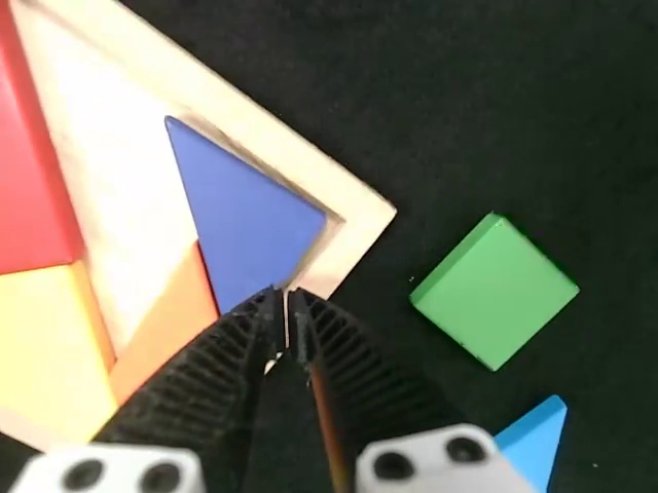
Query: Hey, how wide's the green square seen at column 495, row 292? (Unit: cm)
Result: 3.5 cm
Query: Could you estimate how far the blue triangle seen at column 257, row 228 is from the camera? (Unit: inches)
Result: 5.0 in
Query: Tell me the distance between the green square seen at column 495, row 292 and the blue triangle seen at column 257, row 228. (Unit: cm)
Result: 7.1 cm
